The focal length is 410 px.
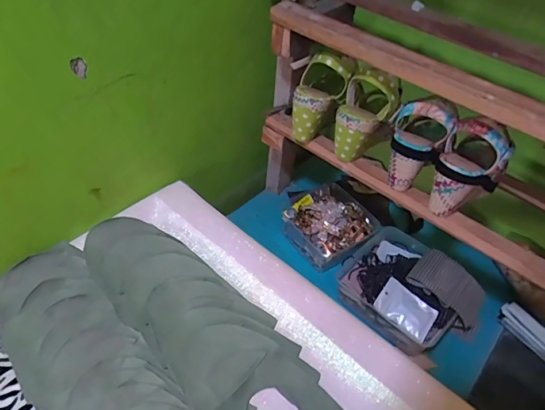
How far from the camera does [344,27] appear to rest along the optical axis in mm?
579

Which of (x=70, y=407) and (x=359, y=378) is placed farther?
(x=359, y=378)

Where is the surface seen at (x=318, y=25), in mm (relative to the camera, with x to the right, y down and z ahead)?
(67, -263, 603)

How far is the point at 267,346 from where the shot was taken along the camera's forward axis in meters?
0.567

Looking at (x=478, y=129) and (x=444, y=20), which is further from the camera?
(x=444, y=20)

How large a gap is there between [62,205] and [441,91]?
0.559 meters

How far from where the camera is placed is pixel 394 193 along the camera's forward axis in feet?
2.134

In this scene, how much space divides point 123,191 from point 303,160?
1.465 ft

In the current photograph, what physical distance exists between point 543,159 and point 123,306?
79.8 centimetres

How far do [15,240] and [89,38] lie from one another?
304mm

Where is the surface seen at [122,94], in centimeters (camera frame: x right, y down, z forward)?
(-21.5, -15.9, 58.9)

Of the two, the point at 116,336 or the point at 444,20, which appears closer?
the point at 116,336

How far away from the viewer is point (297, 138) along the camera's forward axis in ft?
2.356

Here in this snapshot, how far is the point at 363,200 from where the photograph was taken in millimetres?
993

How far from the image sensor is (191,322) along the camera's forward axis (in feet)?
1.884

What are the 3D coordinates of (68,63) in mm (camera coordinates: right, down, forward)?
(-253, -175, 509)

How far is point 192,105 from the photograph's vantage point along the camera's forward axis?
704mm

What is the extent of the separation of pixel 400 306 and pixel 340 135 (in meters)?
0.309

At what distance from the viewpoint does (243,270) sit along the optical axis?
25.60 inches

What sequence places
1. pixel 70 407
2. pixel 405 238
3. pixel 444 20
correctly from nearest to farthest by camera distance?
pixel 70 407 < pixel 444 20 < pixel 405 238

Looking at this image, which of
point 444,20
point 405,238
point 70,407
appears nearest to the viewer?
point 70,407

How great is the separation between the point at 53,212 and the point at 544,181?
35.23 inches

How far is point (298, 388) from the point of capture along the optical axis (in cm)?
53.6
